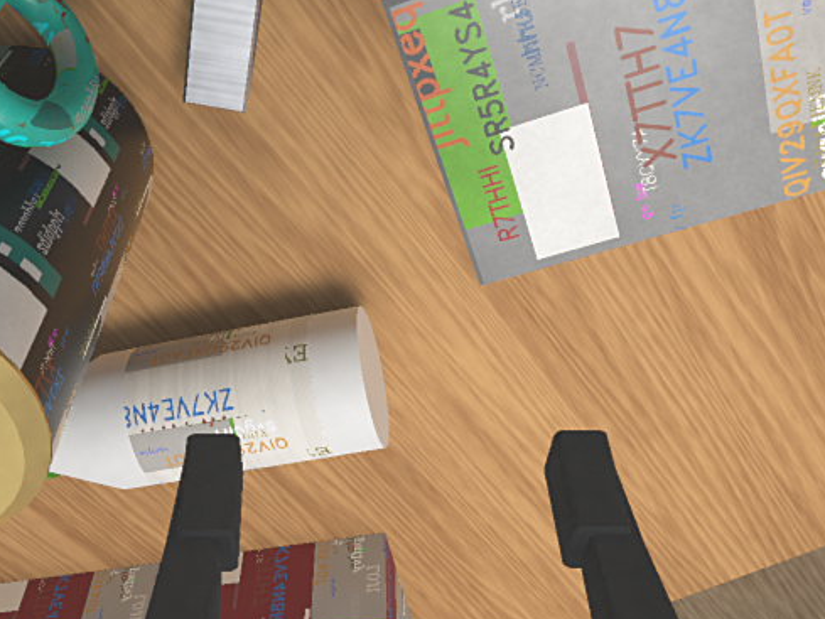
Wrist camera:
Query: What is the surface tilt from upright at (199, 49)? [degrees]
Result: 89°
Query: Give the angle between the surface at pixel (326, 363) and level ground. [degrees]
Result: 56°
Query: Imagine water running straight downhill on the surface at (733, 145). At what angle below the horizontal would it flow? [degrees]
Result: 0°
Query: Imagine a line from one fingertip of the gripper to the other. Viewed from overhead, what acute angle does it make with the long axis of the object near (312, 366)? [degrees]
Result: 15°
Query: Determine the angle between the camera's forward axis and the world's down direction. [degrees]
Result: 36°
